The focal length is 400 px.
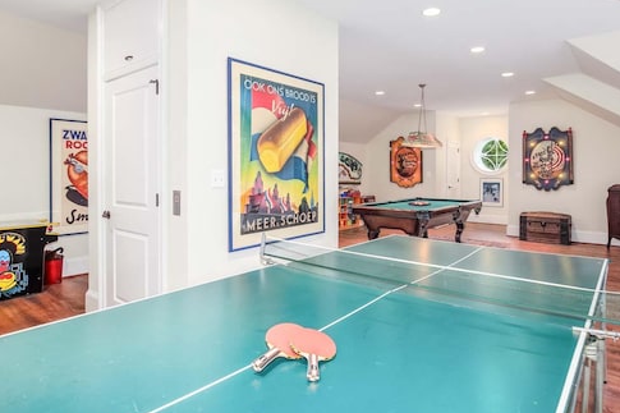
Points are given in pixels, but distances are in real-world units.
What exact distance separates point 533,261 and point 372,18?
2319mm

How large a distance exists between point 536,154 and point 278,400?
24.9 feet

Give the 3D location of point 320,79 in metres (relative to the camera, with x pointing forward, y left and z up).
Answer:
(3.21, -0.09, 1.03)

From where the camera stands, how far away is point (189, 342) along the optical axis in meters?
1.18

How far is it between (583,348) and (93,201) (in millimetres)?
3435

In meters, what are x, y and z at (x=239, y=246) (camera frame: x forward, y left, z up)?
(2.68, 0.45, -0.26)

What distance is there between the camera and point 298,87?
301cm

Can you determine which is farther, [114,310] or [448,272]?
[448,272]

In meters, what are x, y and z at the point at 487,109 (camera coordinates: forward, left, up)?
(7.92, -3.71, 2.02)

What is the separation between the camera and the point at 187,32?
239cm

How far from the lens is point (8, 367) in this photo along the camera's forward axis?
3.37 ft

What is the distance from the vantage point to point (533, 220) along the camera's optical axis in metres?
6.67

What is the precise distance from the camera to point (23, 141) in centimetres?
463

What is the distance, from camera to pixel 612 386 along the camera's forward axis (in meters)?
2.20

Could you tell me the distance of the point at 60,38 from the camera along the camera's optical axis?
3.84 metres

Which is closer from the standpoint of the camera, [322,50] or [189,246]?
[189,246]

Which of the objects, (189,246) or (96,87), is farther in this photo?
(96,87)

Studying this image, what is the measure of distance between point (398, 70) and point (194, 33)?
3249 mm

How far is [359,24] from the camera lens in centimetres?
343

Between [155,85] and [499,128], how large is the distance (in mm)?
8345

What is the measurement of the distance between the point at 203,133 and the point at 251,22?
0.86 m

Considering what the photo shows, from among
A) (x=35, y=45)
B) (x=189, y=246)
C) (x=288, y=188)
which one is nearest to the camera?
(x=189, y=246)

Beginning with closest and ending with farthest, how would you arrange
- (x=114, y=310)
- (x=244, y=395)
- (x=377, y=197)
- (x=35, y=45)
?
(x=244, y=395) → (x=114, y=310) → (x=35, y=45) → (x=377, y=197)
